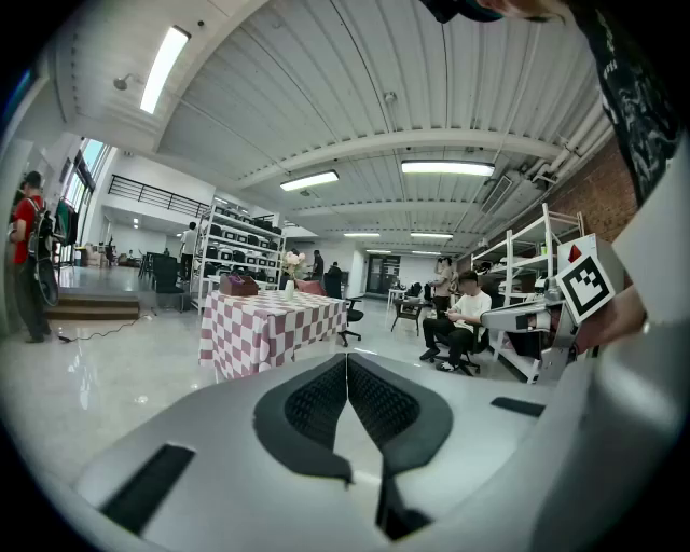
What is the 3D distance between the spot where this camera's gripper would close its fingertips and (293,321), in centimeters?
70.7

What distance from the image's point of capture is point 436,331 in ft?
6.101

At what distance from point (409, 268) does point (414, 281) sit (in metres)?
0.487

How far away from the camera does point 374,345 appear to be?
2.409 metres

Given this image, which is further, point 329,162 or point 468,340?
point 329,162

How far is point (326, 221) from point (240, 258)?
9.607 ft

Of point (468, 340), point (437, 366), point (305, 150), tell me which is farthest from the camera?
point (305, 150)

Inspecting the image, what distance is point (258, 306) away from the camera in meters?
0.704

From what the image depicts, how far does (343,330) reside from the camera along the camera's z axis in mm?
1299

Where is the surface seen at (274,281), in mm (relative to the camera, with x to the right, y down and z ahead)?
(-1838, 170, 4053)

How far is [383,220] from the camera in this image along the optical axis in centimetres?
478.4

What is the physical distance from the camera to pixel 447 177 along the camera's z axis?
2.300 meters

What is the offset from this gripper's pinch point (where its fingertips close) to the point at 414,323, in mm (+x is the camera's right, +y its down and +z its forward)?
(1799, 1211, 3849)

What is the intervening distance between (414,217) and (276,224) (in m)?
3.871

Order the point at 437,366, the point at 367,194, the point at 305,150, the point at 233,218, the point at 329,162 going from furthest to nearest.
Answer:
the point at 367,194
the point at 233,218
the point at 329,162
the point at 305,150
the point at 437,366

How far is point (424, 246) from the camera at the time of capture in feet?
16.928

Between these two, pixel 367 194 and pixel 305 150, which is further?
pixel 367 194

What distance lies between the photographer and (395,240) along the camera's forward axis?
5279 mm

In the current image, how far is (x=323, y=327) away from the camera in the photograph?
3.355ft

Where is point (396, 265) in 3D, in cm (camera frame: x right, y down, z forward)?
(175.8, -33.3, 544.6)

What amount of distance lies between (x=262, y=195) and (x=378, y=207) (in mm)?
2996

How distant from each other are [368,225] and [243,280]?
4898 mm

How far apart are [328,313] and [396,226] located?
4837 mm

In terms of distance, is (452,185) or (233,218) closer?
(452,185)

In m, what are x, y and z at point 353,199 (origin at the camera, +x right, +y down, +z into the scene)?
(0.197, -1.834, 3.744)

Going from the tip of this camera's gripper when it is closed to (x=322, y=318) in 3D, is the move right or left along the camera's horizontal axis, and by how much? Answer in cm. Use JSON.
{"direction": "left", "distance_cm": 14.7}

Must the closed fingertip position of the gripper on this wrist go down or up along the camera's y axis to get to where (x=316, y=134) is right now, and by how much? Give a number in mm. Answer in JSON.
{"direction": "up", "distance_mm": 2010}
